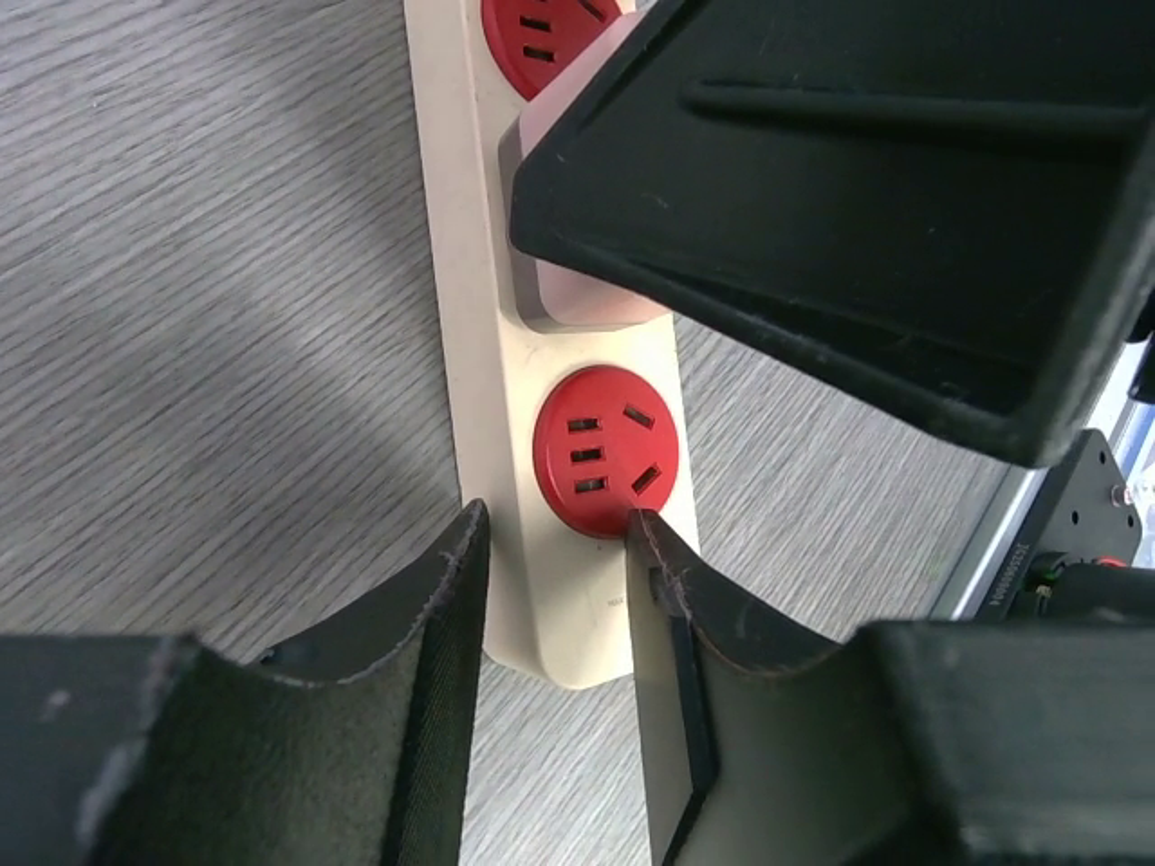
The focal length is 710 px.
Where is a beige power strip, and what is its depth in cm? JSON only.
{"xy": [554, 621], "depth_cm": 14.3}
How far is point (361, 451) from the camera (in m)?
0.152
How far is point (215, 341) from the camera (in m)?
0.138
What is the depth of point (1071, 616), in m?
0.262
